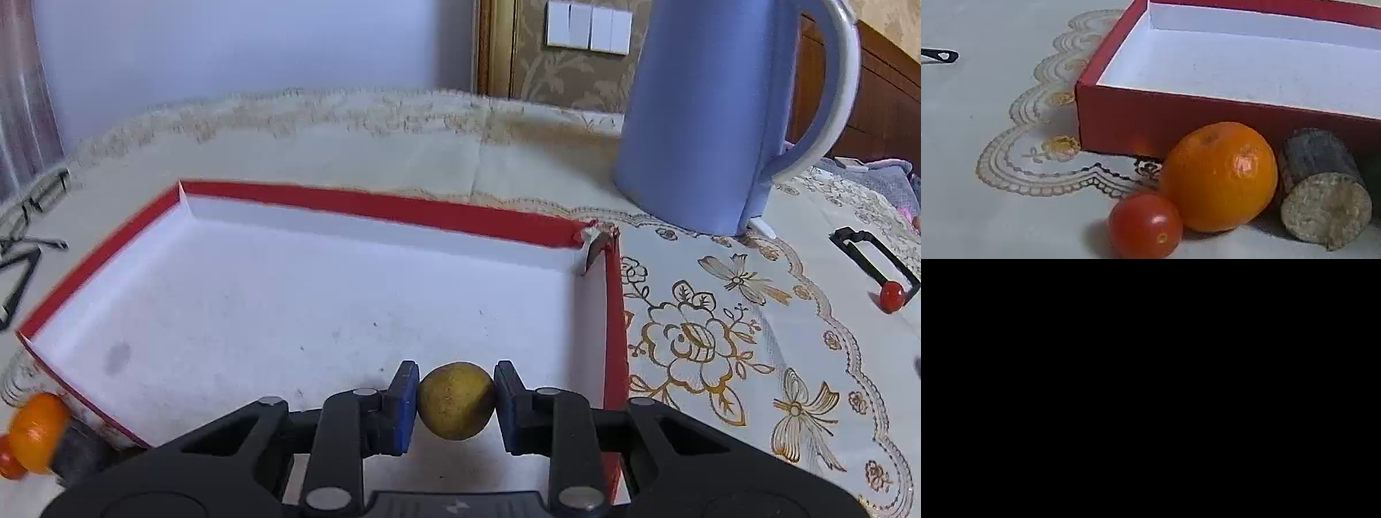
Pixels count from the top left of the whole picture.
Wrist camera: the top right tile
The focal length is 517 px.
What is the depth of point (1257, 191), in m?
0.180
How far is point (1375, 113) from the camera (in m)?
0.274
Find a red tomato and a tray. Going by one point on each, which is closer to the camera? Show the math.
Red tomato: pixel (1145, 229), depth ≈ 17.3 cm
Tray: pixel (1130, 115), depth ≈ 22.3 cm
Compare the depths: 17.3 < 22.3
Closer to the camera: red tomato
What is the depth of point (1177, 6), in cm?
36.8
